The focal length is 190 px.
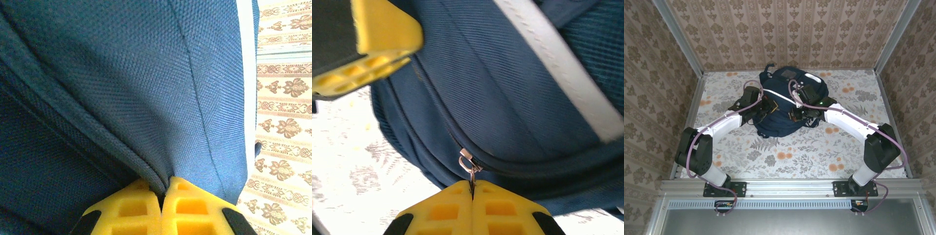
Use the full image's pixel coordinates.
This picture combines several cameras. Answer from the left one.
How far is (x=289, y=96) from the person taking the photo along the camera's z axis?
2.108ft

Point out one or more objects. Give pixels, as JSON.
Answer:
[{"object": "navy fabric", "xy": [146, 74]}]

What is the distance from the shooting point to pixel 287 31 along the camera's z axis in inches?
22.28

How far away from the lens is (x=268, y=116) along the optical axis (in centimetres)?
66.6

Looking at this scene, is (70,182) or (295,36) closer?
(70,182)

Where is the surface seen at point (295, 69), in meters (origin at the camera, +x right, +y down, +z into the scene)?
(0.476, -0.165, 0.648)

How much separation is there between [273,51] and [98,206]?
792 mm

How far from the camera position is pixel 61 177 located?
6.0cm

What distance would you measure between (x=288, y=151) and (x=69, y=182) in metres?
0.716

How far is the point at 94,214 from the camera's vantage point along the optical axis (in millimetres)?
60

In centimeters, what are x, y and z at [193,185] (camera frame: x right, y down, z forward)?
(1.5, 2.9, 8.1)

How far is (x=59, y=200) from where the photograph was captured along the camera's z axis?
0.063 m

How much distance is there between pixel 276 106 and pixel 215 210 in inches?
28.36

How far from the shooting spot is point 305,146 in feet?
1.929

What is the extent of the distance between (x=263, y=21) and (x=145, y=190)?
0.643m

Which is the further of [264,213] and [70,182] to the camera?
[264,213]

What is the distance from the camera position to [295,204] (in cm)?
57.0
